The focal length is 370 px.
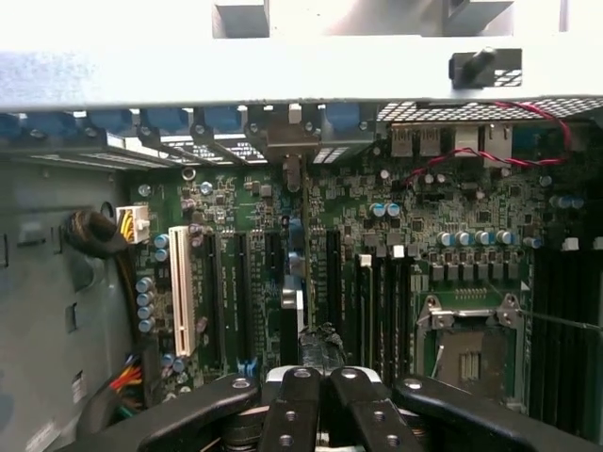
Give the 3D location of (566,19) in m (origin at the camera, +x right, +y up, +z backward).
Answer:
(0.187, 0.149, -0.258)

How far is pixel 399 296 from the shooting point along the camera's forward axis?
254 millimetres

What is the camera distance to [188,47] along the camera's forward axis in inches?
3.77

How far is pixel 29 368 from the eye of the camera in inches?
6.48

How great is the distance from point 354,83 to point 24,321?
171 millimetres

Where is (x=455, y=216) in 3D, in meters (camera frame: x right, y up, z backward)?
(0.105, 0.010, -0.252)

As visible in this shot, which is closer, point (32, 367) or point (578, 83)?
point (578, 83)

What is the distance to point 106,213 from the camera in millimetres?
237

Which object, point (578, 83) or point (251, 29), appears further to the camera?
point (251, 29)

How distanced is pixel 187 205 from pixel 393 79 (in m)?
0.181

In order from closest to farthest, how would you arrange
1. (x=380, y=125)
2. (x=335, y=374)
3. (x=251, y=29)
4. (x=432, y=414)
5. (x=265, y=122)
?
(x=432, y=414) < (x=335, y=374) < (x=265, y=122) < (x=380, y=125) < (x=251, y=29)

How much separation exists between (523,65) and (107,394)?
0.798 feet

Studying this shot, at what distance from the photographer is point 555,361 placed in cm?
26.0

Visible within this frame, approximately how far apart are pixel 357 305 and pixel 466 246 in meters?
0.085

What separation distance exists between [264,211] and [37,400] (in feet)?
0.512

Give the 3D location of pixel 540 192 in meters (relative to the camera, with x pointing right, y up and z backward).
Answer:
(0.164, 0.026, -0.251)

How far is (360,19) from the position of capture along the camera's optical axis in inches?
9.98

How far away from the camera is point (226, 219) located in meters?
0.251

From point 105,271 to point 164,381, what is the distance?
0.089m

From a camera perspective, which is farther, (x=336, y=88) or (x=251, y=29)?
(x=251, y=29)

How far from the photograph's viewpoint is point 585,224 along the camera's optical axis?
252 mm

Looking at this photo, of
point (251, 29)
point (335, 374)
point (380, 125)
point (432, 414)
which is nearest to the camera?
point (432, 414)

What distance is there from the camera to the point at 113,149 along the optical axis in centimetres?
15.1
